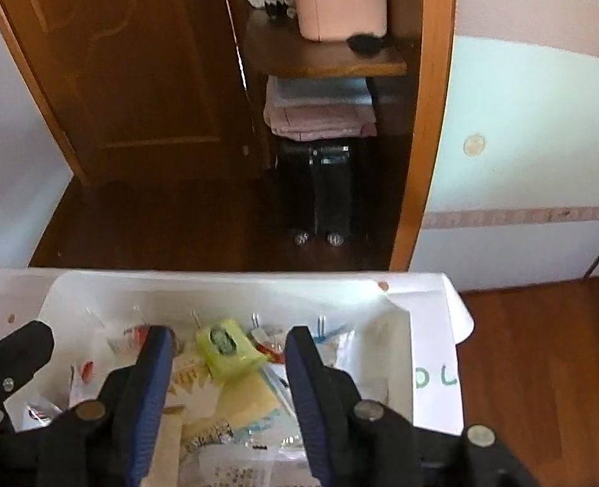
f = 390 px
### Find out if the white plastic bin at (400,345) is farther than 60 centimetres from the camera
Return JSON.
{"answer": false}

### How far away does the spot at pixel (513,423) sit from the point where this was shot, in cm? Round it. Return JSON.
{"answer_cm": 88}

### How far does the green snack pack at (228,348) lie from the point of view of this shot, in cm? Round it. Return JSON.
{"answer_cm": 31}

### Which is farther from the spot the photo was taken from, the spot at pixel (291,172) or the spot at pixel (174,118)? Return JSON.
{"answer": "spot at pixel (174,118)"}

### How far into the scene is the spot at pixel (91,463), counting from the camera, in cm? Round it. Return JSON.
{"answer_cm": 6}

